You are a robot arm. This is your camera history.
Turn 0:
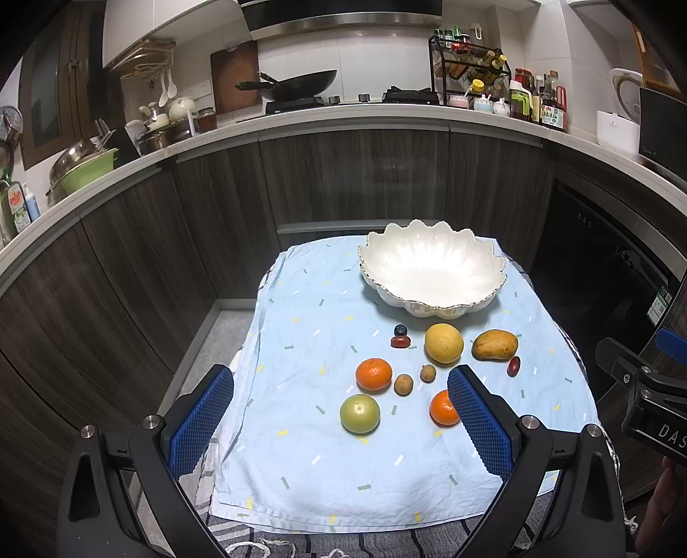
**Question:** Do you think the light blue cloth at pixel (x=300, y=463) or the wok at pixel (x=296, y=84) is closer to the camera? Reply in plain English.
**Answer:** I'd say the light blue cloth.

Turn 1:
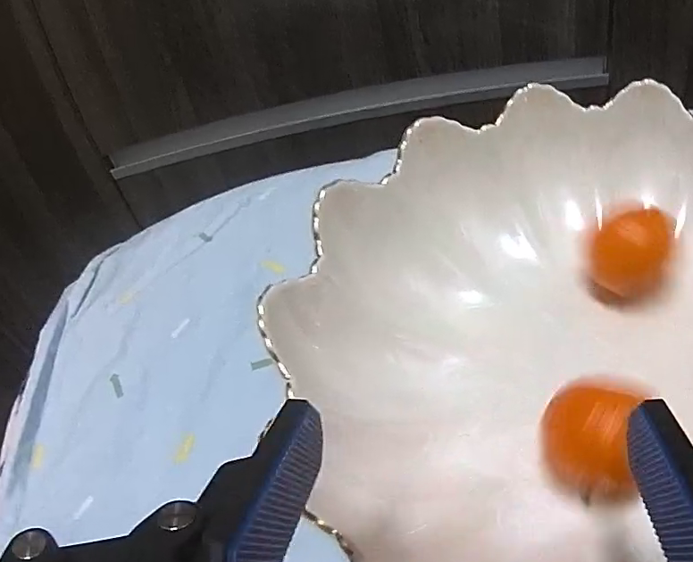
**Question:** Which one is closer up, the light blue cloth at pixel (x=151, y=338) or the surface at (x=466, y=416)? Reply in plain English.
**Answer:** That would be the surface at (x=466, y=416).

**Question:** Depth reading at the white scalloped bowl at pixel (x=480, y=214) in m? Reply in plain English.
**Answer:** Maybe 0.266 metres.

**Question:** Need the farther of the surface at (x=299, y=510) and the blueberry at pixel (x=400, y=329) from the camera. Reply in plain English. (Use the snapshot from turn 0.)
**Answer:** I'd go with the blueberry at pixel (x=400, y=329).

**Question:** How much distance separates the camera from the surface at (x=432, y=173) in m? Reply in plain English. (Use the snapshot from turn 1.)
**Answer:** I'd estimate 0.260 metres.

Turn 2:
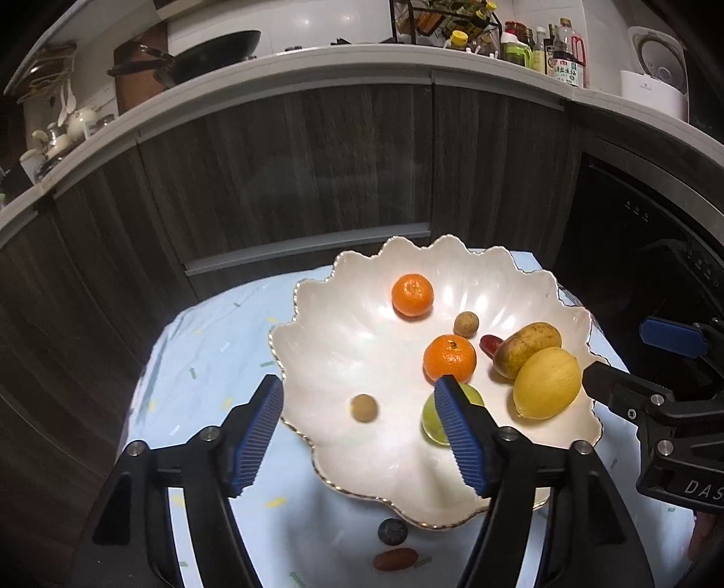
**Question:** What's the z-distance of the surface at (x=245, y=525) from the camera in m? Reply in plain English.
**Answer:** Around 0.153 metres.

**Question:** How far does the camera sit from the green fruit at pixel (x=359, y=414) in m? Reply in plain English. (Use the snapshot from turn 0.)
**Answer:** Somewhere near 0.272 metres.

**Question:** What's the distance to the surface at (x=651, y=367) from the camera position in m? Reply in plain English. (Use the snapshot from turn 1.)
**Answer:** It's roughly 0.211 metres from the lens.

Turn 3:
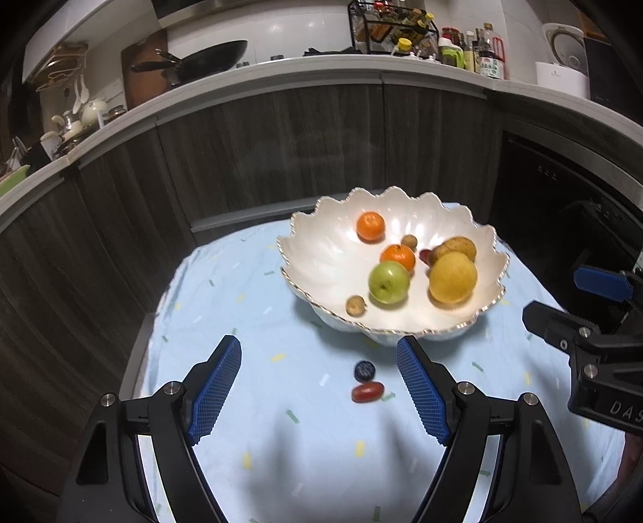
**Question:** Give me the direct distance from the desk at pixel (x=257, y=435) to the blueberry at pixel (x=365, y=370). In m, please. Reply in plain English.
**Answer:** Approximately 0.117 metres.

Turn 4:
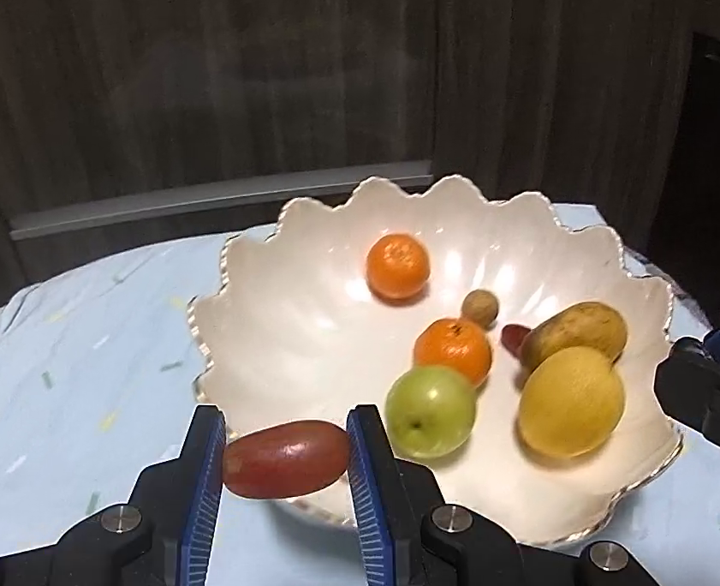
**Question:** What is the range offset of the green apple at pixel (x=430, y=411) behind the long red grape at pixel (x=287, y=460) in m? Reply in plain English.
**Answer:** My estimate is 0.143 metres.

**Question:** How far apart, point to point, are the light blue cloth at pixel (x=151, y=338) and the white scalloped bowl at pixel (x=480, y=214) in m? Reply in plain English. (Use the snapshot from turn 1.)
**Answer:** Around 0.194 metres, point to point.

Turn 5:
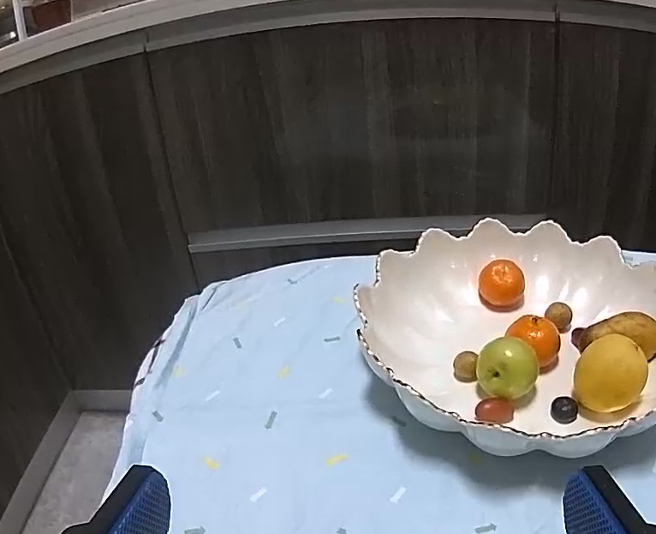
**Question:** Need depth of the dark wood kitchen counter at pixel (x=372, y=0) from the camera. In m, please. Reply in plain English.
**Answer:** That's 0.650 metres.

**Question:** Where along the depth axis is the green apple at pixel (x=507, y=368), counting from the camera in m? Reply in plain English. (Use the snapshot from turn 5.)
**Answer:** 0.360 metres, roughly.

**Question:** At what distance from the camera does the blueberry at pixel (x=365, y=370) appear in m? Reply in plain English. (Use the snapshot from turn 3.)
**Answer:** Roughly 0.217 metres.

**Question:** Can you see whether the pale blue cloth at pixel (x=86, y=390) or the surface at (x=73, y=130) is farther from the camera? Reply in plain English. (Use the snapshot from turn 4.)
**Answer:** That would be the surface at (x=73, y=130).

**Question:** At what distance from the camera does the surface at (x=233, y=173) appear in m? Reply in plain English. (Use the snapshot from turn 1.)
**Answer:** The camera is 0.618 metres from the surface at (x=233, y=173).

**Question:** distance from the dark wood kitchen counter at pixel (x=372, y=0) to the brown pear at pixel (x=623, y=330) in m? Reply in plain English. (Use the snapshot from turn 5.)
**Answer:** Roughly 0.528 metres.

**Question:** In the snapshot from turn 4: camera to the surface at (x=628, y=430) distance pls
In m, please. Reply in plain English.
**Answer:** Maybe 0.257 metres.

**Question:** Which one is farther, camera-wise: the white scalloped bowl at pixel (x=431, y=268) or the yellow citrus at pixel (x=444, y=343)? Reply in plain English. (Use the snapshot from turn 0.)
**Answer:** The white scalloped bowl is the farther one.

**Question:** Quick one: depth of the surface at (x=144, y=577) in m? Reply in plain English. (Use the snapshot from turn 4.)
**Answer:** It's about 0.062 metres away.

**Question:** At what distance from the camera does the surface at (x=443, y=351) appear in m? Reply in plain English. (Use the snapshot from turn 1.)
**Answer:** It's roughly 0.243 metres from the lens.

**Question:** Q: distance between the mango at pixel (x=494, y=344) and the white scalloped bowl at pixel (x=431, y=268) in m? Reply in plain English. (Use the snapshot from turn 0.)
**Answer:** They're about 0.242 metres apart.

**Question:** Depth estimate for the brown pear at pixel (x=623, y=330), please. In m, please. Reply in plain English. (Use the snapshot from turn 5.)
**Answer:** 0.369 metres, roughly.

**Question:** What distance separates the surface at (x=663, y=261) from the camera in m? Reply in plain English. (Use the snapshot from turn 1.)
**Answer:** The depth is 0.213 metres.

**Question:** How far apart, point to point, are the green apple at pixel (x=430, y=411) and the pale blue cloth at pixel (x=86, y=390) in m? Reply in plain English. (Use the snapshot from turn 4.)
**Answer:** Straight line: 0.219 metres.

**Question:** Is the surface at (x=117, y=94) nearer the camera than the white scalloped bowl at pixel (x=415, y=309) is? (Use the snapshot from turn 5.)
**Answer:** No

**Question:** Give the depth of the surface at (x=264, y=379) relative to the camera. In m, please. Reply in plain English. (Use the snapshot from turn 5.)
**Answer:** Estimated at 0.441 metres.

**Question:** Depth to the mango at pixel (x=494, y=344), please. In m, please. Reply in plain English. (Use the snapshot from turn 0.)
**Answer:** 0.334 metres, roughly.

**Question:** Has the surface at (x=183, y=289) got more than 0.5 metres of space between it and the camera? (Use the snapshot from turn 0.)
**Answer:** Yes

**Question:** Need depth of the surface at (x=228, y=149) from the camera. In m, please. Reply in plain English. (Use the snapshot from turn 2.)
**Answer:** 0.418 metres from the camera.

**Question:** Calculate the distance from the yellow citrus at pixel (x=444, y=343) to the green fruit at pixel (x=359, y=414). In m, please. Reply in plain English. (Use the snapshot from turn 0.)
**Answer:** Just about 0.150 metres.

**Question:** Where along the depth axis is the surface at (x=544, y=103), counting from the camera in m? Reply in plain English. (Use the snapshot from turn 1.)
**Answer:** About 0.258 metres from the camera.

